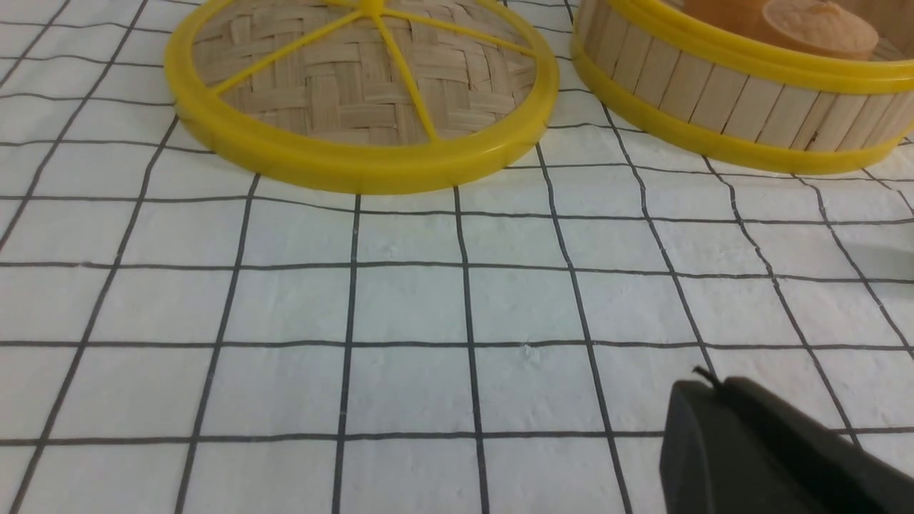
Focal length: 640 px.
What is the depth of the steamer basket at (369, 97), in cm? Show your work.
Real size: about 20.5 cm
Edges: (176, 97), (555, 97)
Size in pixels = 555 - 176 = 379 px
Distance from the camera = focal length * real size / size in pixels = 640 * 20.5 / 379 = 34.6 cm
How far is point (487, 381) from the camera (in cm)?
24.5
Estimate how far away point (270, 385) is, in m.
0.233
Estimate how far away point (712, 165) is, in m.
0.368
